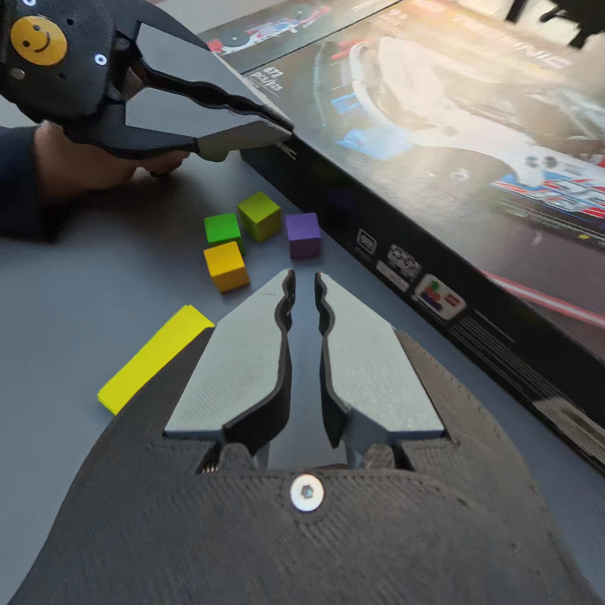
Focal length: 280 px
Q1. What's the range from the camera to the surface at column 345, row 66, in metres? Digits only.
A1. 0.236

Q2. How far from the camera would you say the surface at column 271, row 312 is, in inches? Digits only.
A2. 4.1

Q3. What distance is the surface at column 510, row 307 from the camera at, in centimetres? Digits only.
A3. 14.6

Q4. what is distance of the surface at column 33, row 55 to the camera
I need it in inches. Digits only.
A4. 6.0

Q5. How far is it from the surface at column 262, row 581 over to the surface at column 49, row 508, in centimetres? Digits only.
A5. 20.0

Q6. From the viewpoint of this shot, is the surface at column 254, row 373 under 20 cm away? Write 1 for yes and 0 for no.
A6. 1

